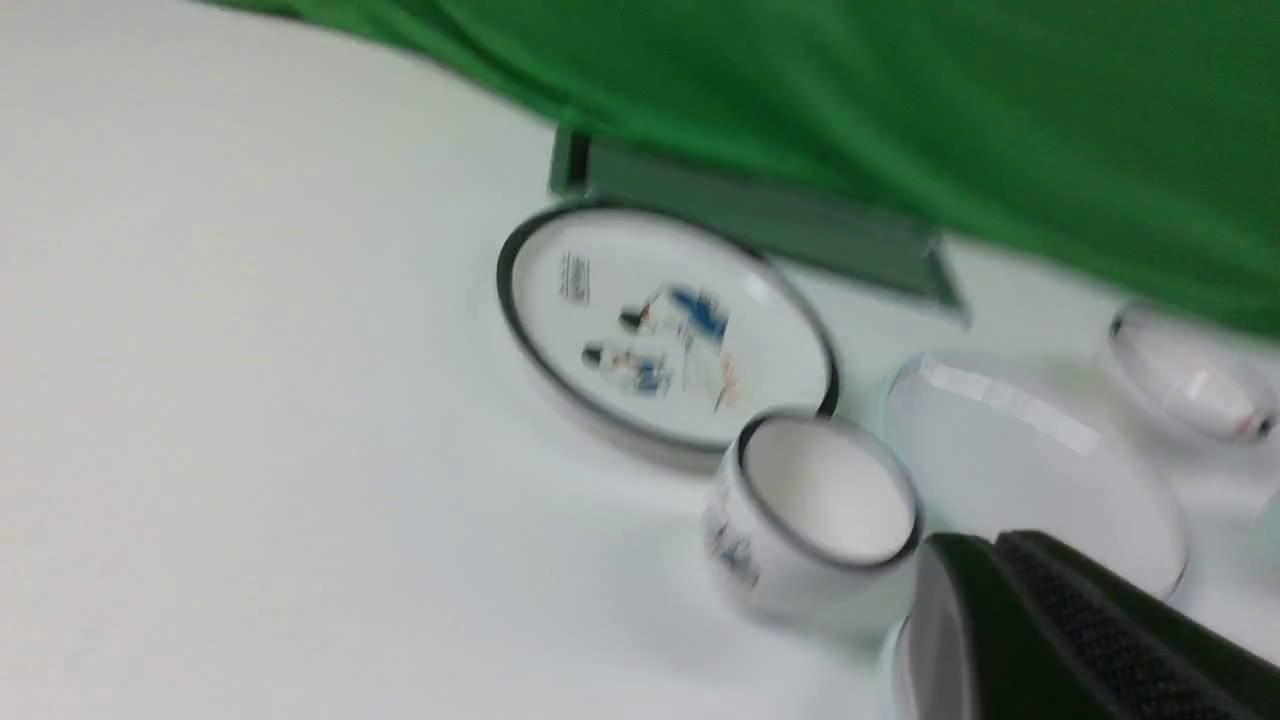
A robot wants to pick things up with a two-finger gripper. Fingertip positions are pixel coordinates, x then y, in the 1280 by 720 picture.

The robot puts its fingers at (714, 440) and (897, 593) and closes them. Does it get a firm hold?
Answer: Yes

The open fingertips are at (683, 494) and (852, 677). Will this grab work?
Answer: No

